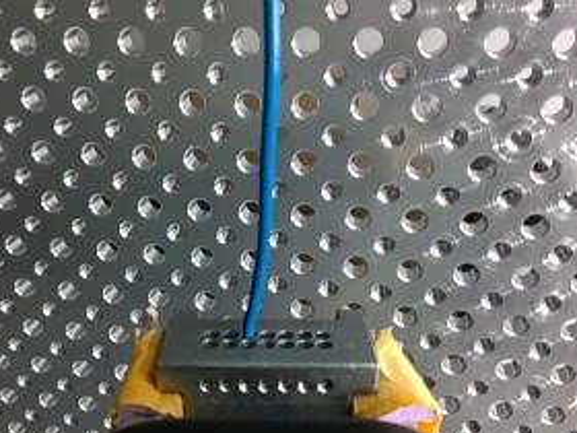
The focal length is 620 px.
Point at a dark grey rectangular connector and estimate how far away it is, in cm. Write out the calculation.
Position in the image: (289, 374)
Edges: (159, 363), (376, 363)
Size in pixels = 376 - 159 = 217 px
Real size ≈ 4.0 cm
Distance = focal length × real size / size in pixels = 620 × 4.0 / 217 = 11.4 cm
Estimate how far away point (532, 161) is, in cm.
20.8
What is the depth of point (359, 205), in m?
0.225
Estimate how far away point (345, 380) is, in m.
0.116
